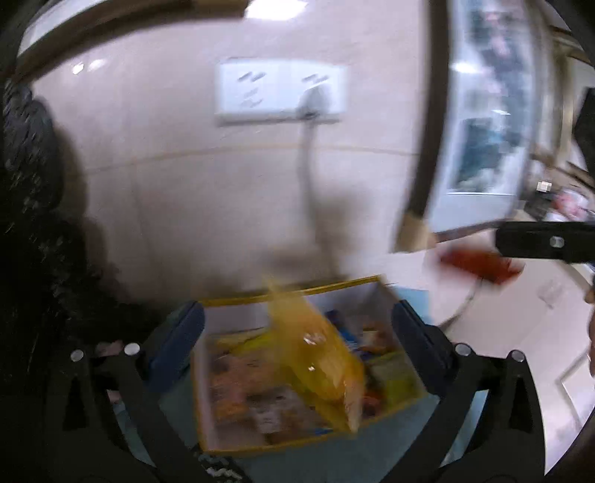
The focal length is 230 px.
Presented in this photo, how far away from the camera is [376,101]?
29.5 centimetres

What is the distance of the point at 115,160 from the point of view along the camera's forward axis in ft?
0.744

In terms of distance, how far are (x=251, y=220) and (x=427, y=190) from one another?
1.045 feet

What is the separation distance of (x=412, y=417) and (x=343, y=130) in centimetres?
48.1

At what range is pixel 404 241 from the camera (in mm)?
447

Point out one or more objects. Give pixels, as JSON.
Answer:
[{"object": "box", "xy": [298, 444]}]

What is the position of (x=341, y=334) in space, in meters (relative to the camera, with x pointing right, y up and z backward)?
(0.075, -0.165, -0.356)

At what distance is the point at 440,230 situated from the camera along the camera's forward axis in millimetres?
465

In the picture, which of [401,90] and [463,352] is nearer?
[463,352]

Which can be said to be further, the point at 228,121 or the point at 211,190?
the point at 211,190

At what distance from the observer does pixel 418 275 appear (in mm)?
595

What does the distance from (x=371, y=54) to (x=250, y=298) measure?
16.62 inches

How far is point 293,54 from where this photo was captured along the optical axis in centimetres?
22.7

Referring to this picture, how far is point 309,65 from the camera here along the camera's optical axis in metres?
0.239

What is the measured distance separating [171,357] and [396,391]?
34.4cm

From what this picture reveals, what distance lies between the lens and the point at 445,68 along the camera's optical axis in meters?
0.249

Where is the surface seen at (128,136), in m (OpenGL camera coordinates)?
(-0.221, 0.132, -0.219)
